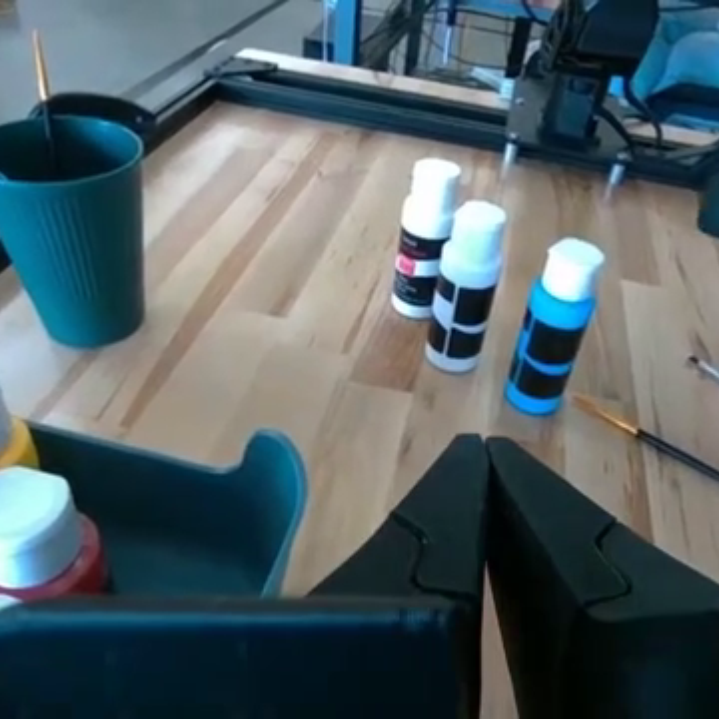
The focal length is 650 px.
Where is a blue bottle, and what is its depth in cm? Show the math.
Position in the image: (564, 296)
Opposite edges: (526, 317), (581, 336)
Size in pixels = √((581 − 526)² + (336 − 317)²) = 58 px
Actual size ≈ 3.0 cm
Depth = focal length × actual size / size in pixels = 650 × 3.0 / 58 = 33.6 cm
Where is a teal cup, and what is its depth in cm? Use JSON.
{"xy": [66, 202], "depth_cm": 30.0}
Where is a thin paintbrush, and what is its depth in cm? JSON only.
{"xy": [586, 402], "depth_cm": 38.3}
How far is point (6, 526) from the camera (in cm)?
16.4
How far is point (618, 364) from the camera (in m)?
0.420
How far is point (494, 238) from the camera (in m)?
0.338
